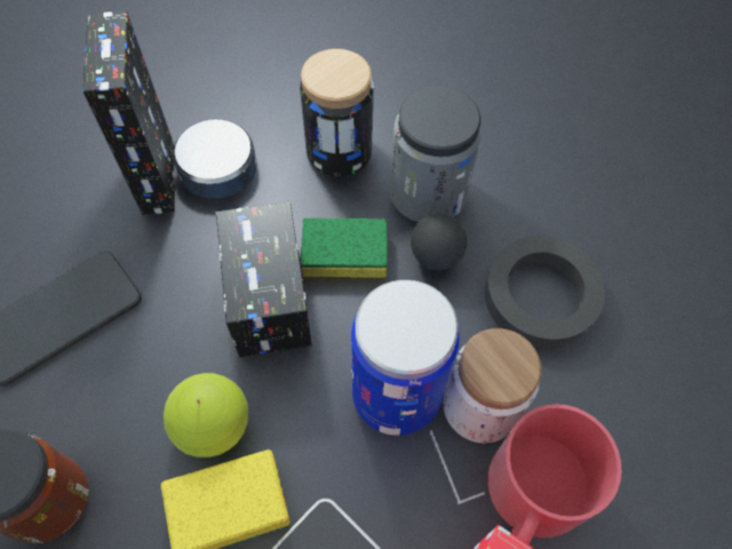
What's the camera's distance to the box @ (129, 111)? Tell me briefly.
Answer: 611 mm.
From the camera, how far is the jar @ (402, 356)? Tell me briefly.
Answer: Looks like 507 mm.
Tell me if the mug @ (554, 471) is nearer to the camera than 200 mm. (Y/N)
Answer: N.
Calculate the distance from the mug @ (554, 471) to point (156, 97). Tell me briefly.
Answer: Just about 528 mm.
Looking at this photo, what's the depth of point (399, 134)? Answer in a sentence.
Answer: Point (399, 134) sits about 661 mm away.
How much farther from the camera is point (347, 286) than point (475, 498)? Answer in a sentence.
Answer: My estimate is 101 mm.
Camera-wise, point (156, 97) or point (535, 373), which is closer? Answer in a sentence.
Answer: Point (535, 373) sits closer.
Give the 3D distance separating the jar @ (402, 356) and the box @ (129, 111). Tell me briefly.
Answer: Approximately 321 mm.
